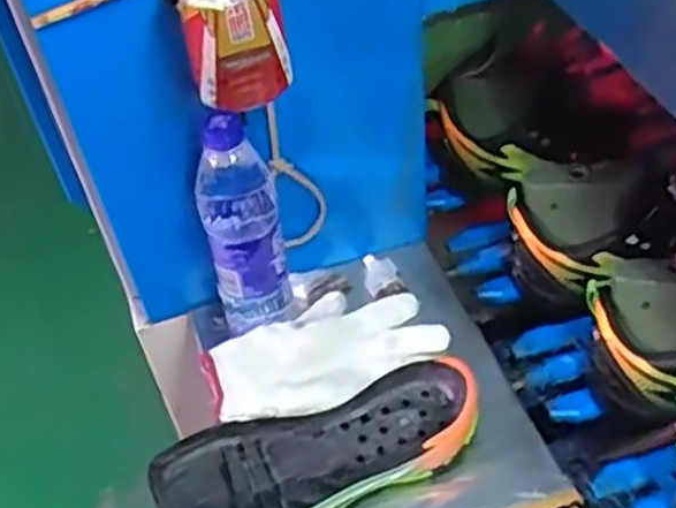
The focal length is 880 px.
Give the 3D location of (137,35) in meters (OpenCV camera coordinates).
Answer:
(-0.145, -0.158, 0.626)

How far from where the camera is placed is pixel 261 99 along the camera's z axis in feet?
1.941

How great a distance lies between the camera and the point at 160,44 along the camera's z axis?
0.646 m

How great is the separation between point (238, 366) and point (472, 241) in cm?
28.6

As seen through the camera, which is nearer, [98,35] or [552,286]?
[98,35]

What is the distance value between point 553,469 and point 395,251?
25.2cm

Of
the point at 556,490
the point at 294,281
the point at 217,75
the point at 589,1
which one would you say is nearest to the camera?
the point at 217,75

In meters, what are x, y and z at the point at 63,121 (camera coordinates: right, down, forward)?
(-0.220, -0.106, 0.694)

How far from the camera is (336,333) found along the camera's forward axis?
75.0 centimetres

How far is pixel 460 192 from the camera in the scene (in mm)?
953

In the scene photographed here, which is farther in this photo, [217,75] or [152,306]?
[152,306]

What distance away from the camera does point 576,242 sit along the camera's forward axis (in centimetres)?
76.0

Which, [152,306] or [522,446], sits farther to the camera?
[152,306]

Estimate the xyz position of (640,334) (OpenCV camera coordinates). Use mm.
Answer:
(229, 61, 676)

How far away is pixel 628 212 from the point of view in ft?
2.419

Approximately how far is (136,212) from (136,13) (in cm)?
24.6

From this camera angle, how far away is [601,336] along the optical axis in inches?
27.12

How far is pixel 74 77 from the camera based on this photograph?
64.4cm

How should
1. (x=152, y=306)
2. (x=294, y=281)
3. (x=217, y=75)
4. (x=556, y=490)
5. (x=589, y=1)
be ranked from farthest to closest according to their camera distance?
(x=152, y=306) → (x=294, y=281) → (x=589, y=1) → (x=556, y=490) → (x=217, y=75)

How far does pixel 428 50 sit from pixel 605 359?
11.56 inches

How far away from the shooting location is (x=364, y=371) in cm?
73.2

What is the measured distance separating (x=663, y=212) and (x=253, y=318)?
36.0 cm

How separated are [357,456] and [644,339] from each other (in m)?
0.235
